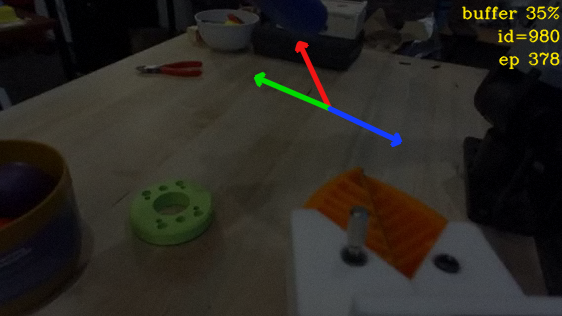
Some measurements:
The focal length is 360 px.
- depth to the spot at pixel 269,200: 42.6 cm
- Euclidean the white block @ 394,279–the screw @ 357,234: 1.7 cm
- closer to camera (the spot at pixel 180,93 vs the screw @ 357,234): The screw @ 357,234
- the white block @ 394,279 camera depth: 10.4 cm
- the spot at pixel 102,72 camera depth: 72.1 cm
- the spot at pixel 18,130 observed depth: 52.8 cm
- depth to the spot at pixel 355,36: 79.8 cm
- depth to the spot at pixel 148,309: 30.3 cm
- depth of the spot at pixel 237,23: 89.0 cm
